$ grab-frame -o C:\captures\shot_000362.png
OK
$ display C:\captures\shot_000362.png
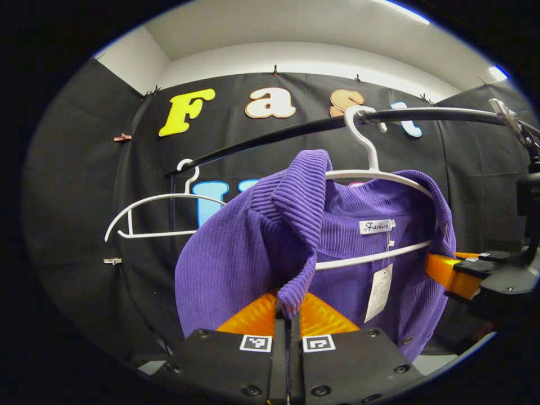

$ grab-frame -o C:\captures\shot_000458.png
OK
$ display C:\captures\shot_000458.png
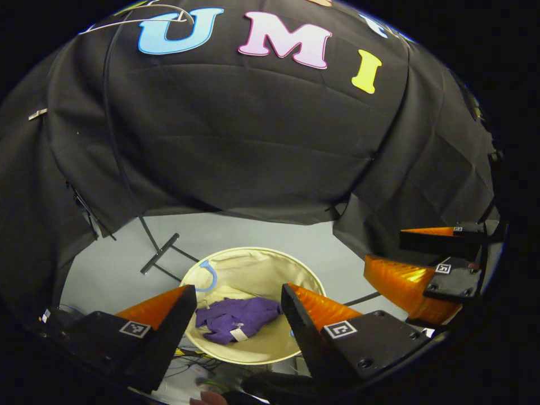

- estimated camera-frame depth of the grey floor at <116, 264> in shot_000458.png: 65.4 centimeters.
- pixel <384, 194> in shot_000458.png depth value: 93.1 centimeters.
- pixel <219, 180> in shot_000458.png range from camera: 78.8 centimeters.
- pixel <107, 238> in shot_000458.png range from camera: 73.5 centimeters.
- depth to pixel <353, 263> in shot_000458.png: 100.2 centimeters.
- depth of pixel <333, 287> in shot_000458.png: 88.0 centimeters.
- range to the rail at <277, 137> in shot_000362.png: 23.9 centimeters.
